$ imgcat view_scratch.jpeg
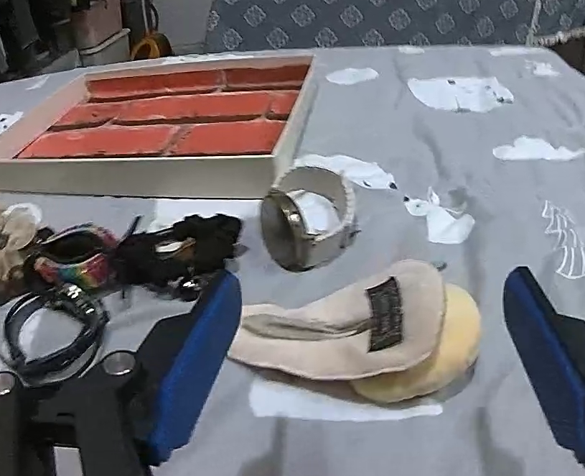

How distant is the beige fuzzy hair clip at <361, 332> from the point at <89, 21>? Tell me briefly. Estimated: 3.066 m.
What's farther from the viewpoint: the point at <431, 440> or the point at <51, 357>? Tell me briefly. Farther: the point at <51, 357>
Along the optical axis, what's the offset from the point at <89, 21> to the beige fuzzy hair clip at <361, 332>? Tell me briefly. Close to -2.309 m.
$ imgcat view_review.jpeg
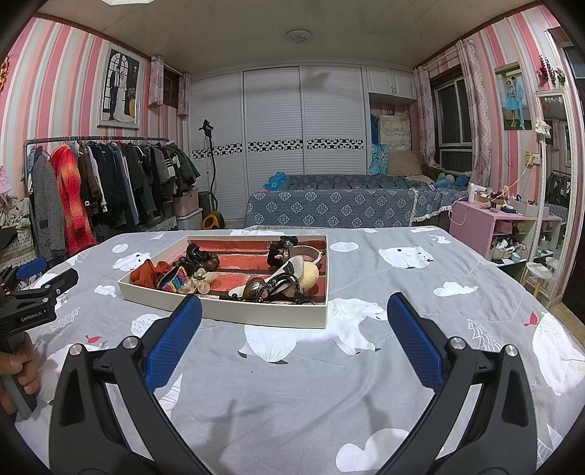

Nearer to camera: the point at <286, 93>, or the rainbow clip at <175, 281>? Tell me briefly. Looks like the rainbow clip at <175, 281>.
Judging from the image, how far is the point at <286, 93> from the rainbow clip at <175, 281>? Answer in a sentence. I'd say 3.590 m.
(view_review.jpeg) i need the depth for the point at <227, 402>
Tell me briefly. Close to 0.146 m.
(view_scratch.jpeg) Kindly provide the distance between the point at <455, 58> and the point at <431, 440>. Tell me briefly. Roughly 0.492 m.
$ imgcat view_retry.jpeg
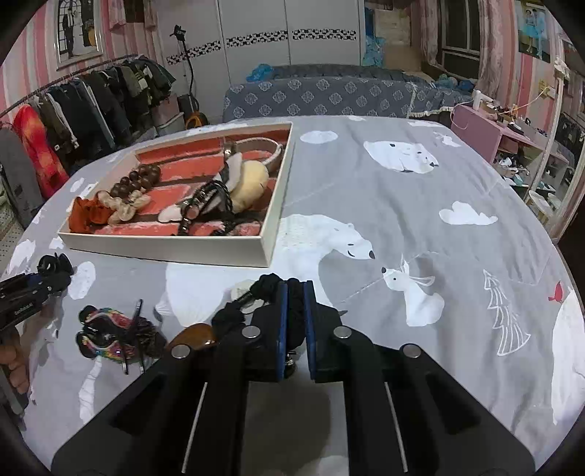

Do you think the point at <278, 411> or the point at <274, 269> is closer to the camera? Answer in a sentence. That would be the point at <278, 411>.
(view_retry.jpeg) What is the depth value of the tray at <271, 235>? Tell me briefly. 0.174 m from the camera.
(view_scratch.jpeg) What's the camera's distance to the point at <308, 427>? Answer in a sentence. The depth is 0.175 m.
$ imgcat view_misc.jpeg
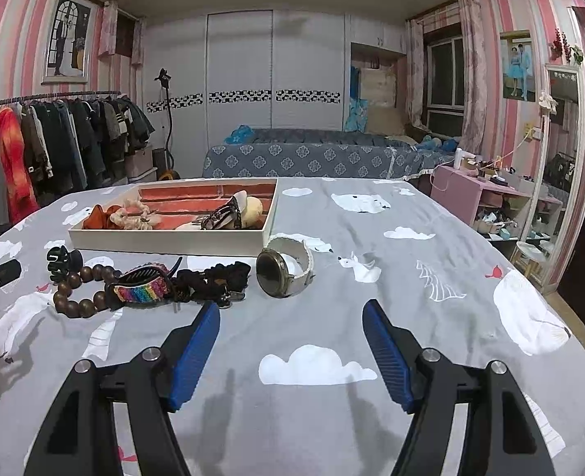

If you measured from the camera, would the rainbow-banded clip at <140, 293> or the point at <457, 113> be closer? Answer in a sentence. Pretty sure it's the rainbow-banded clip at <140, 293>.
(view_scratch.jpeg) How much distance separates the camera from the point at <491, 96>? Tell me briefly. 0.404 m.
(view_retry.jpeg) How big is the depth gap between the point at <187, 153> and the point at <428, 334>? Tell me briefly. About 0.237 m.
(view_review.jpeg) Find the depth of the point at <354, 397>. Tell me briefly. Roughly 0.147 m from the viewpoint.
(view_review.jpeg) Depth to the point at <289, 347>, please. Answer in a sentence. The point at <289, 347> sits about 0.217 m away.
